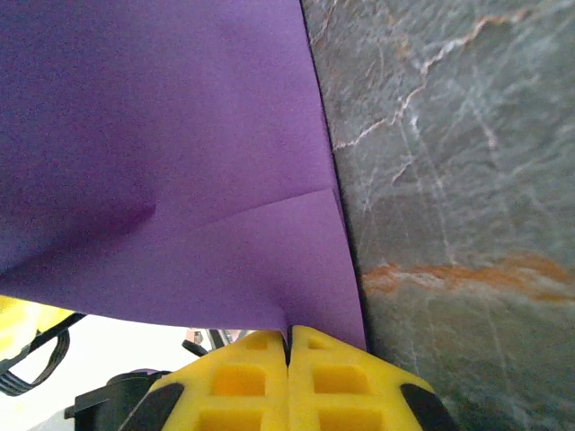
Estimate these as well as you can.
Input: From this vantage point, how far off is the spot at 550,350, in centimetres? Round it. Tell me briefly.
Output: The camera is 4 cm from the spot at 550,350.
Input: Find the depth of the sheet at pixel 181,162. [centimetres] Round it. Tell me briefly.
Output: The depth is 9 cm.
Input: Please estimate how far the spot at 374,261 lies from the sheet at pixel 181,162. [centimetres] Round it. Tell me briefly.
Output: I'd say 5 cm.
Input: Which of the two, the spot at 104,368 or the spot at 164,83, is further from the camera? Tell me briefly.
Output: The spot at 104,368 is the more distant one.
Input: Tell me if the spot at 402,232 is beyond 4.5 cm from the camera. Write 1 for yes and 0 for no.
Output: 1
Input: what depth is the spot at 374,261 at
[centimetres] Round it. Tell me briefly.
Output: About 8 cm from the camera.
